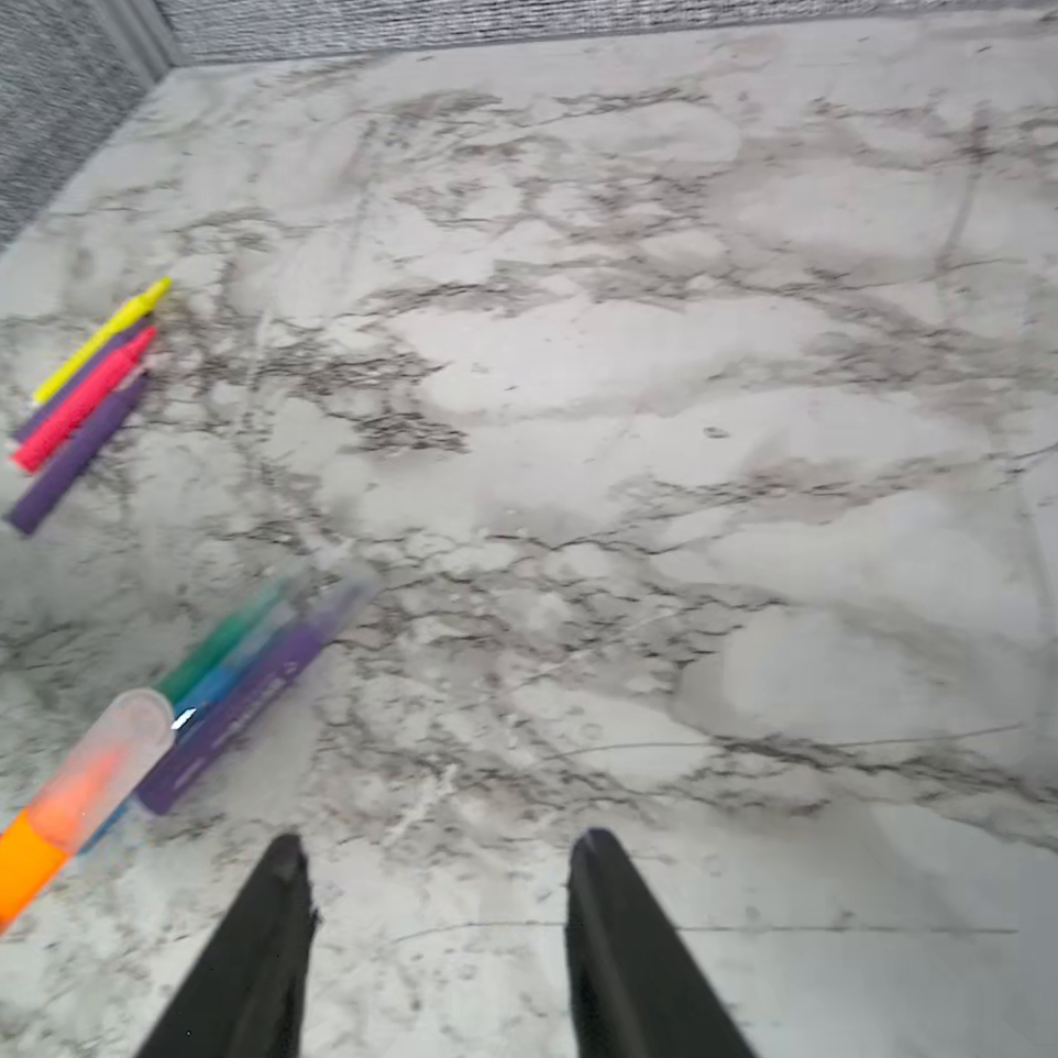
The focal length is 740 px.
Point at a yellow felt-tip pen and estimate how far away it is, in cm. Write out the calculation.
Location: (139, 306)
Edge pixels: (34, 397), (169, 280)
Size in pixels = √((169 − 34)² + (397 − 280)²) = 179 px
Physical size ≈ 11.6 cm
Distance = focal length × physical size / size in pixels = 740 × 11.6 / 179 = 48.0 cm
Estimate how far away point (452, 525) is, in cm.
33.1
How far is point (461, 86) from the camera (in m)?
0.54
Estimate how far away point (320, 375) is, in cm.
41.7
